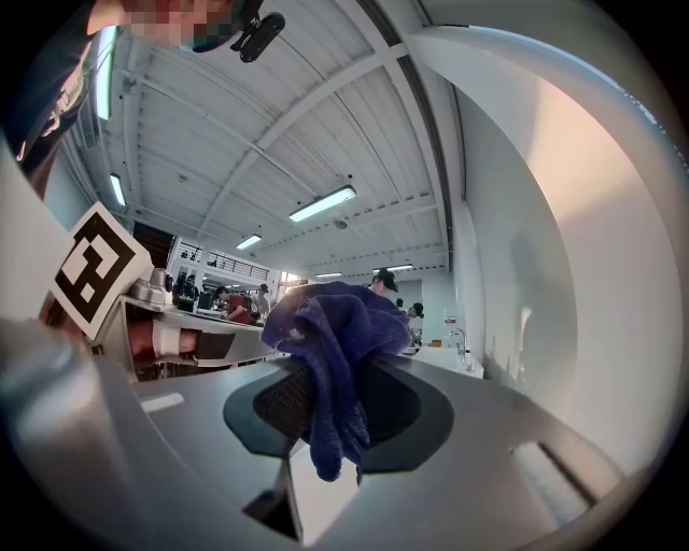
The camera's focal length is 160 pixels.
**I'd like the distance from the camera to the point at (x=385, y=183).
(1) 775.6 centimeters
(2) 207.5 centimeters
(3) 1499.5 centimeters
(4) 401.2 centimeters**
2

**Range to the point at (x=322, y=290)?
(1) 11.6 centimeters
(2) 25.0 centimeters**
1

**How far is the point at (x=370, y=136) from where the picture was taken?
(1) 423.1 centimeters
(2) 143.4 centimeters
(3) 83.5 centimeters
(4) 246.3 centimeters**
2

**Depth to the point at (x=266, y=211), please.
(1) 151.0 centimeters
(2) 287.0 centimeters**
2

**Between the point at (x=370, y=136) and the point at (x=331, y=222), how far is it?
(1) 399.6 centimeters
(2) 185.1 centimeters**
2

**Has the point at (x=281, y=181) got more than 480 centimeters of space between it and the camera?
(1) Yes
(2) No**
2

